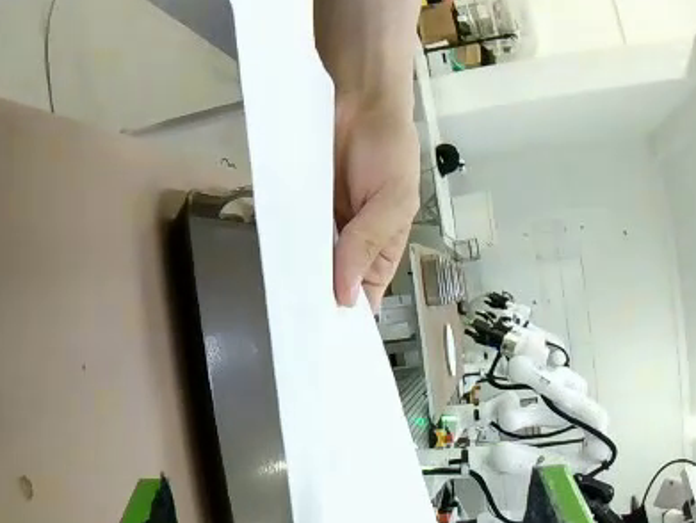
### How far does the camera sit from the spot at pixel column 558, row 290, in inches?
It's 196.2 inches away.

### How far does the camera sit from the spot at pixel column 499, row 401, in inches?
It's 111.3 inches away.

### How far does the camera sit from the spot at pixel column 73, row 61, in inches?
It's 69.3 inches away.

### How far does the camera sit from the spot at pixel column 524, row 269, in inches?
It's 199.3 inches away.

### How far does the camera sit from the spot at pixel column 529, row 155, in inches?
It's 200.1 inches away.

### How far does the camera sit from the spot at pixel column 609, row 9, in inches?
It's 169.8 inches away.

